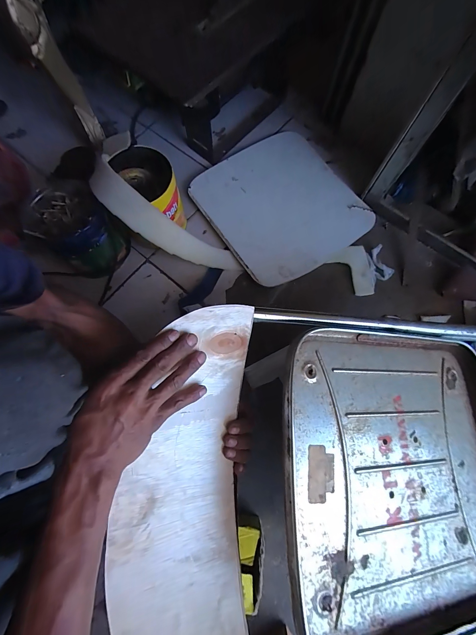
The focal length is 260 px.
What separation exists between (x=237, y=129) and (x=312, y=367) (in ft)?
2.36

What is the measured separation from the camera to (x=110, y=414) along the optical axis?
0.26 m

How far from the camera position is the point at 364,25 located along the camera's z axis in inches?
23.03

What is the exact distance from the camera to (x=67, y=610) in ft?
0.68

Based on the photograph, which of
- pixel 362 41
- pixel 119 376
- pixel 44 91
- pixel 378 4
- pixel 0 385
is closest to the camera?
pixel 0 385

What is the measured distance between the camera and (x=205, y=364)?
1.143 feet

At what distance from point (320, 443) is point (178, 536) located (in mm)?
208

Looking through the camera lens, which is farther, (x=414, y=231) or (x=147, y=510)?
(x=414, y=231)

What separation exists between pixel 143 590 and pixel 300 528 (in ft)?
0.60

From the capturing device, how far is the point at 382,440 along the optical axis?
38.4 centimetres

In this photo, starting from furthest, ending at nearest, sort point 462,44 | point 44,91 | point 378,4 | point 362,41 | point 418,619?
point 44,91 → point 362,41 → point 378,4 → point 462,44 → point 418,619

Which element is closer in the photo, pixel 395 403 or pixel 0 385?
pixel 0 385

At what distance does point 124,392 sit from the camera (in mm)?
264

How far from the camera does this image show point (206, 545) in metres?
0.33

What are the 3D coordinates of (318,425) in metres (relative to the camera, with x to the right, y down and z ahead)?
(0.105, 0.143, 0.356)

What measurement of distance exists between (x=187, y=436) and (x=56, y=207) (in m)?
0.52

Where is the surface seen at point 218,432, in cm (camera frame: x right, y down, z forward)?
(-2.9, 16.0, 37.0)

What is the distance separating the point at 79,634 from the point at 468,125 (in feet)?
3.03

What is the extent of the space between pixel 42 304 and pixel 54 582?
0.25m

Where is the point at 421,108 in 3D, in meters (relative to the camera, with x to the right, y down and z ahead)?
(0.330, -0.378, 0.482)

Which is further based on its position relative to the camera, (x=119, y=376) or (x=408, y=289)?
(x=408, y=289)

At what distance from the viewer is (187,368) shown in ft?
1.02

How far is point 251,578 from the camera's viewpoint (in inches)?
17.67
